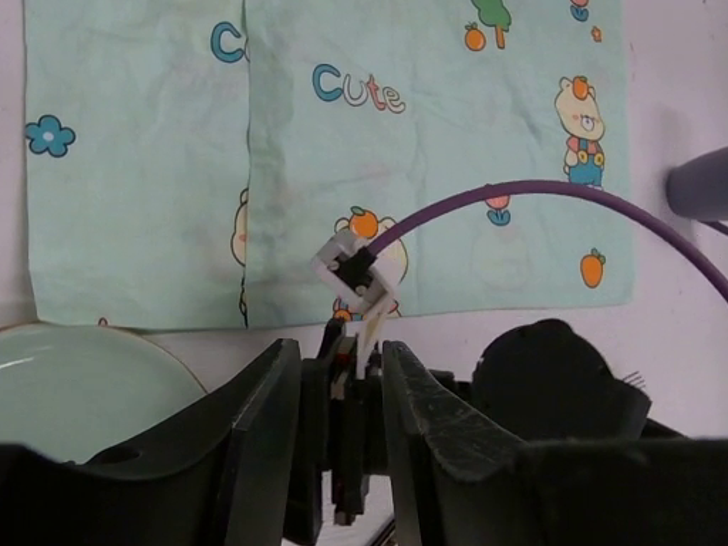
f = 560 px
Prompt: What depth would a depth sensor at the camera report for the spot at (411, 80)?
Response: around 0.459 m

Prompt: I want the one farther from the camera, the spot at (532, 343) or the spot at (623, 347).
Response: the spot at (623, 347)

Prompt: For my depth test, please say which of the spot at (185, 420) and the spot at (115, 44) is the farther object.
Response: the spot at (115, 44)

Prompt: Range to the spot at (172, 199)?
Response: around 0.358 m

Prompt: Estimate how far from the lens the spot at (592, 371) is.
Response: around 0.228 m

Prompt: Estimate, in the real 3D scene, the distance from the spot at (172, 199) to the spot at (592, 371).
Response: around 0.268 m

